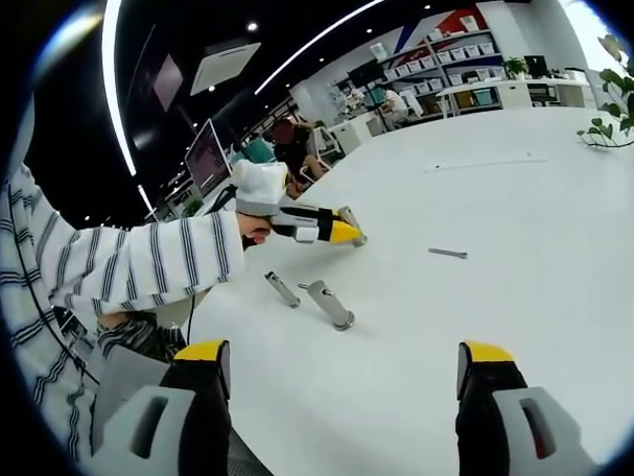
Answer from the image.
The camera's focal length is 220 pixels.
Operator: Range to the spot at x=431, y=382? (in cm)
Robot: 13.3
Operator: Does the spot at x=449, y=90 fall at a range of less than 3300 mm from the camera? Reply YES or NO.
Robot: YES
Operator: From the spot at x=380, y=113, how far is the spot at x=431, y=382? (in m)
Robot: 3.857
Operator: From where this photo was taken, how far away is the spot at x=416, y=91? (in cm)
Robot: 365.6
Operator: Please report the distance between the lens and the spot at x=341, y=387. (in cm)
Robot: 17.3
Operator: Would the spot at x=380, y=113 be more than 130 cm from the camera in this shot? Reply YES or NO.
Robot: YES
